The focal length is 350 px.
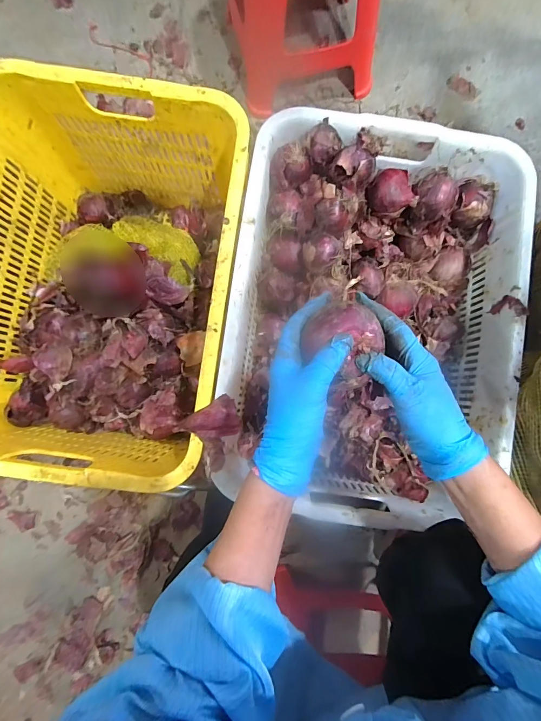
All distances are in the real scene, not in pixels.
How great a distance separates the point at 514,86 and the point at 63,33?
1.129 metres

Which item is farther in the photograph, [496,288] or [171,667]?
[496,288]

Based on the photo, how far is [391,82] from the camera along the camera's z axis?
2.879ft

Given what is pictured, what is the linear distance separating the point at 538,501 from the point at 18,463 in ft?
2.532

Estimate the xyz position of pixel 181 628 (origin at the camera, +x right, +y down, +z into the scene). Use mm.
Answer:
(-67, 202, 261)

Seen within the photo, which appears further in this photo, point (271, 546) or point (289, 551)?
point (289, 551)

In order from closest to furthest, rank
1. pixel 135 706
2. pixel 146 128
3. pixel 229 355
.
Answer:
1. pixel 135 706
2. pixel 229 355
3. pixel 146 128

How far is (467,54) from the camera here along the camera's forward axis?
88.8 cm

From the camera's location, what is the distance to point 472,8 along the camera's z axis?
35.57 inches

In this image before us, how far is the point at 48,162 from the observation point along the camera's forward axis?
0.712 metres

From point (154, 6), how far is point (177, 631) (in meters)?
1.281

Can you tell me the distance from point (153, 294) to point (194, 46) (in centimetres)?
68.0

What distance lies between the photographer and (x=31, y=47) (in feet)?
2.977

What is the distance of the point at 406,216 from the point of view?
0.645 m

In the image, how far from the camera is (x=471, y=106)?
2.892 ft

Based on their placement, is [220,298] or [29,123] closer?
[220,298]

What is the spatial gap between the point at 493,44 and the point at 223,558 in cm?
129.3

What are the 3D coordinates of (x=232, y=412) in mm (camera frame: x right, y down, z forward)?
(-52, 74, 487)

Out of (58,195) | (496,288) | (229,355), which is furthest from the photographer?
(58,195)

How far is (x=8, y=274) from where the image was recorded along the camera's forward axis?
0.658 m

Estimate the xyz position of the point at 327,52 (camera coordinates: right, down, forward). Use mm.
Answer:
(124, -658, 768)

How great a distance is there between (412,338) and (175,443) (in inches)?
20.57

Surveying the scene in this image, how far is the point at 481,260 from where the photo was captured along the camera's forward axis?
2.044ft
